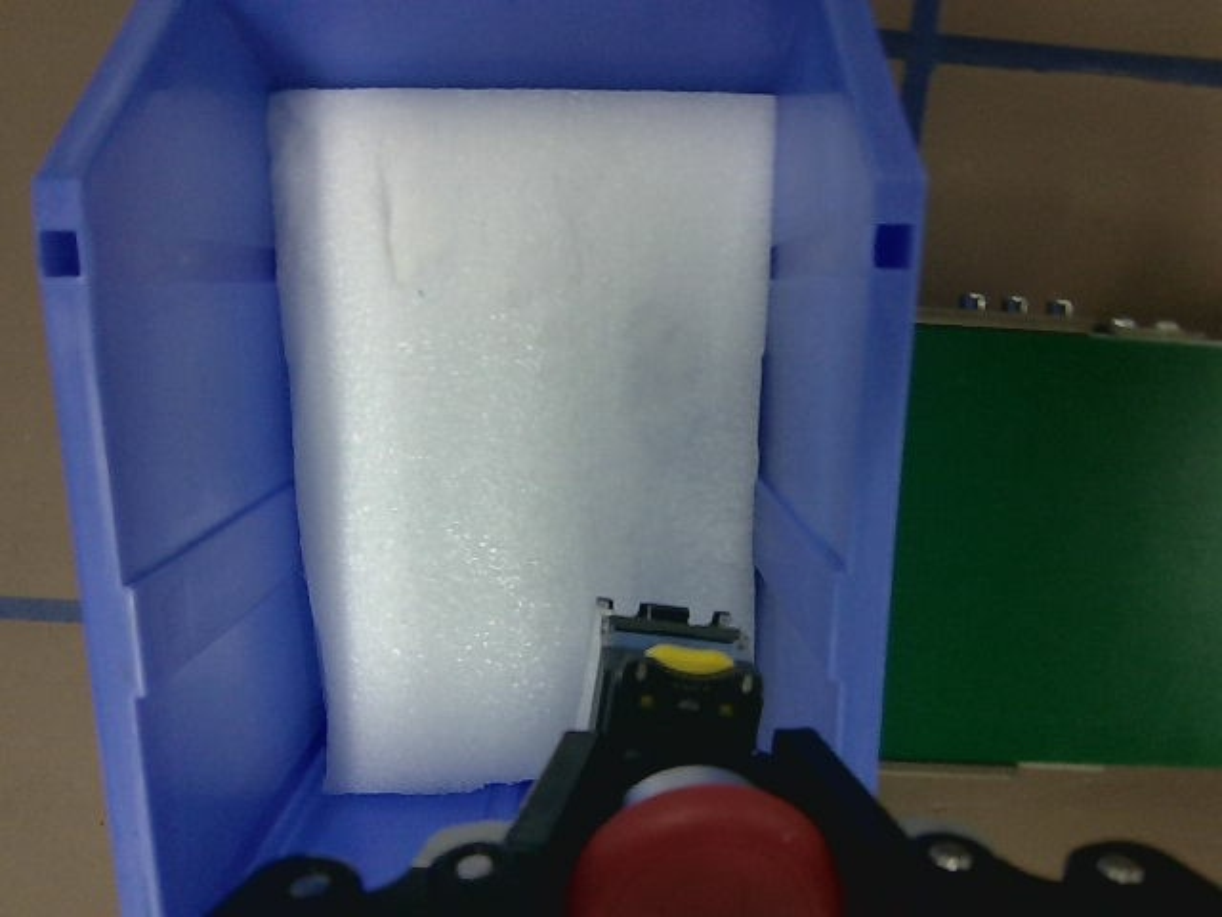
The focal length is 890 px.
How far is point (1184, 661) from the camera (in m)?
0.298
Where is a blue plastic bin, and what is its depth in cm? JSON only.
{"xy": [149, 191], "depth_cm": 22.7}
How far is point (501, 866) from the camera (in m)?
0.109
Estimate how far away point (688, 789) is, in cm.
12.3
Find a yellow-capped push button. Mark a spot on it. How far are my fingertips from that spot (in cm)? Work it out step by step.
Where the fingertips would meet: at (685, 779), depth: about 16.0 cm
Yellow-capped push button: at (684, 660), depth: about 15.8 cm
Forward = object depth - fingertip depth = 15.8 - 16.0 = -0.2 cm
Right of the fingertips: about 0.0 cm
Down from the fingertips: about -2.2 cm
Straight-line distance = sqrt(forward^2 + right^2 + down^2) = sqrt((-0.2)^2 + 0.0^2 + (-2.2)^2) = 2.2 cm
